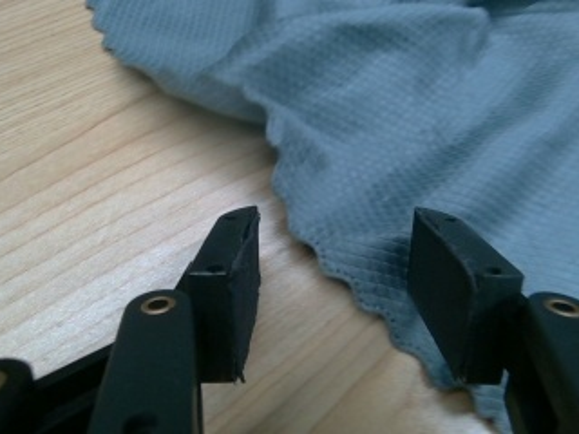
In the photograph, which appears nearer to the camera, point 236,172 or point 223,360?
point 223,360

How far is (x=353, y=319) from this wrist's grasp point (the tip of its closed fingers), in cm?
2.2

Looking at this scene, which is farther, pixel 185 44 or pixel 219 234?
pixel 185 44

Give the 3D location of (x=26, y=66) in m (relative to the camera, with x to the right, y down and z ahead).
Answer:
(-0.095, -0.055, 0.143)

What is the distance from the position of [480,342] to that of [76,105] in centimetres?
13.9

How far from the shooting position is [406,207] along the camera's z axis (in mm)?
105

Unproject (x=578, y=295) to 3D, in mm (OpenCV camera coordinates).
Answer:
(72, 20, 95)

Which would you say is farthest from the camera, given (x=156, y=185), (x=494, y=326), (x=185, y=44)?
(x=185, y=44)

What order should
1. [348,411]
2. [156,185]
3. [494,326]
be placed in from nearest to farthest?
[494,326]
[348,411]
[156,185]

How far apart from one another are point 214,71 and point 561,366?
10.6 cm

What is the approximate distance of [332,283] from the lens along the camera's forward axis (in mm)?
104

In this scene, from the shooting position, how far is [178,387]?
0.051 meters

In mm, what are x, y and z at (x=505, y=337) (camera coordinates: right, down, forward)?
(39, 22, 69)

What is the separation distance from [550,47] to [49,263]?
0.635ft

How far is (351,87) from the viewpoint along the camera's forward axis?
4.74 inches

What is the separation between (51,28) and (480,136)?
16.2 cm

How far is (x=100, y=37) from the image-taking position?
5.95 inches

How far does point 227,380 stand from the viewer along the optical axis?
75 mm

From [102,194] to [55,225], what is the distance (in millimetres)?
15

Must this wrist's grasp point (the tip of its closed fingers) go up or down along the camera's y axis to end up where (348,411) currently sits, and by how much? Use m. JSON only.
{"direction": "down", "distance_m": 0.040}

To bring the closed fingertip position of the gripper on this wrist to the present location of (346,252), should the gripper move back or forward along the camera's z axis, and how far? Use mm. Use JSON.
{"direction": "back", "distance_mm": 17}

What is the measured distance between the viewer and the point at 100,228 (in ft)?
0.377

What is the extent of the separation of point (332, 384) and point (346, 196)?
0.048 m

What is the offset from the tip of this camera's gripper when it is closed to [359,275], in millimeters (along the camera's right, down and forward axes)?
(5, 7, -19)

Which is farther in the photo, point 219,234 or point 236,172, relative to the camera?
point 236,172

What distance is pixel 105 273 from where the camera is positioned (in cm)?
10.9

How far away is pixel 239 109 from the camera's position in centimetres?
12.1
